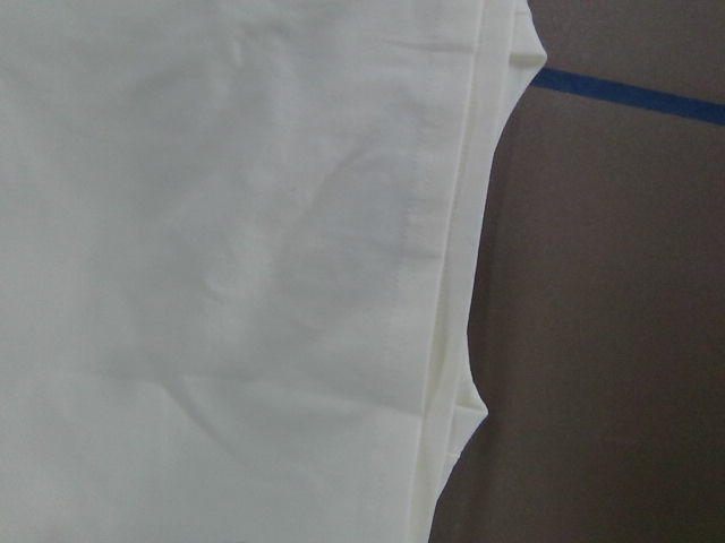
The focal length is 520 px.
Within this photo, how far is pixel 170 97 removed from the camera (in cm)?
24.0

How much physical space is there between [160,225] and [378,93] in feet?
0.383

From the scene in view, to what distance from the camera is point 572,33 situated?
252 mm

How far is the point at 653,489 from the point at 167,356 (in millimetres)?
227

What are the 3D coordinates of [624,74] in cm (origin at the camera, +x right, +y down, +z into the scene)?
(12.5, -9.4, 25.1)

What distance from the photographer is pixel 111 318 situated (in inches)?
9.25

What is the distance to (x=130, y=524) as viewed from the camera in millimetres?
230

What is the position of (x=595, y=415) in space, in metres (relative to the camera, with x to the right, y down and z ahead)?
(0.105, 0.067, 0.238)

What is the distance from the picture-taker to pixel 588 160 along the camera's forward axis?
0.247 meters

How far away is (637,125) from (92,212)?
257 mm

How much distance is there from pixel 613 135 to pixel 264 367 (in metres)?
0.196

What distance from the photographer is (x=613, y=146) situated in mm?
248

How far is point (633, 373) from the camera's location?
0.789 feet

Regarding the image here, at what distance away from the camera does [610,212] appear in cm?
24.5

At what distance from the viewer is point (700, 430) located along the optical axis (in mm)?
239

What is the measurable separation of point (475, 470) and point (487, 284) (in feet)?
0.275

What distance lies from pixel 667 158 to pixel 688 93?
3.4 centimetres

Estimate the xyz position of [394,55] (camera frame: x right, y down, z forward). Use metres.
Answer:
(0.014, -0.099, 0.242)
